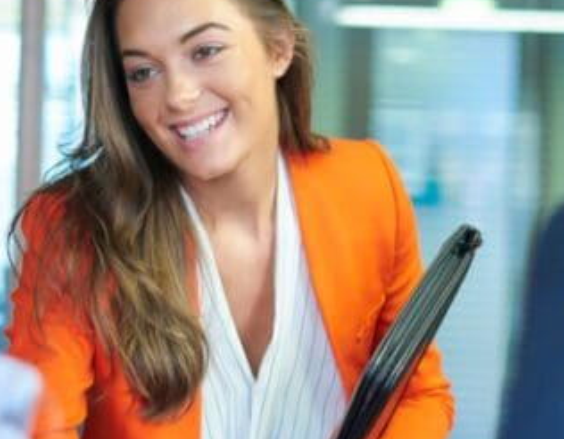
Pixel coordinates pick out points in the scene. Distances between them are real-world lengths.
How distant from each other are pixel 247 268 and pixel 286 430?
0.26 metres

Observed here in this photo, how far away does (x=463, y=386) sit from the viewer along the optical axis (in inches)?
147

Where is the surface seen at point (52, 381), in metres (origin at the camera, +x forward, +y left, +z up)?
(2.11, 0.30, -0.21)

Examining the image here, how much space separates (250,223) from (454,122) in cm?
143

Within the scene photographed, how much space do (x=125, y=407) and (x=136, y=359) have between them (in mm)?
82

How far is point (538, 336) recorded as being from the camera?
1096 mm

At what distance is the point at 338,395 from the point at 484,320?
1448 millimetres

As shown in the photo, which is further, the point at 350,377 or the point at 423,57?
the point at 423,57

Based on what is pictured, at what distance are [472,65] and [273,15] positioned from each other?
4.70 ft

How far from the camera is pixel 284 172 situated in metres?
2.45

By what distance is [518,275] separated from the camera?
3769 millimetres

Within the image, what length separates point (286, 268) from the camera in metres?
2.36

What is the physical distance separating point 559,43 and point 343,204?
147cm

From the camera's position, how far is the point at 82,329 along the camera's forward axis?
7.18 ft

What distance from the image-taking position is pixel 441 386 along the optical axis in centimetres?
252

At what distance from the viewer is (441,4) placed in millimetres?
3759

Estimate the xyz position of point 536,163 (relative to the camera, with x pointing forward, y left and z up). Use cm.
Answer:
(376, -59, 13)

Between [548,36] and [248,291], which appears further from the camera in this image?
[548,36]

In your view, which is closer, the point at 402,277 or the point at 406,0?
the point at 402,277

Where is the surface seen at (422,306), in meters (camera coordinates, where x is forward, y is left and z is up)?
(2.19, -0.19, -0.12)

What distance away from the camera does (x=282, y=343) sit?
2298mm
